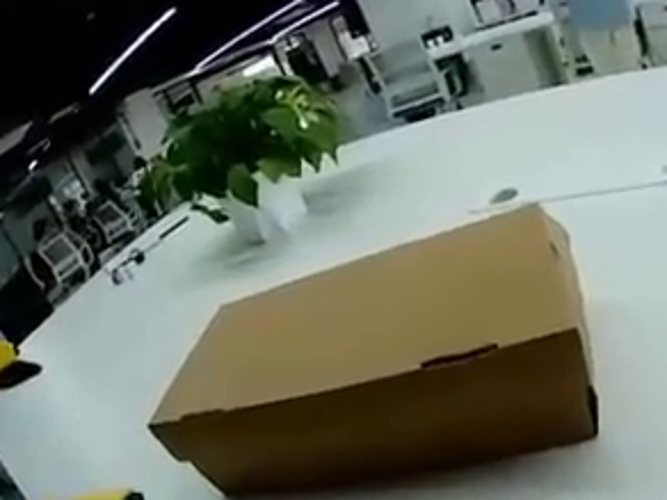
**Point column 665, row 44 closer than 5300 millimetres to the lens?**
Yes

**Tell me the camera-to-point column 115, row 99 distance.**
6453 millimetres

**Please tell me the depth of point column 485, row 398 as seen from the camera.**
238 millimetres

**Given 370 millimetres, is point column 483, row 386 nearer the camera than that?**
Yes

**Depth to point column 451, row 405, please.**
245 millimetres

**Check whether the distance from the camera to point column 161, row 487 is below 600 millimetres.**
Yes

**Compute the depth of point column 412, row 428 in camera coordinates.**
261 millimetres

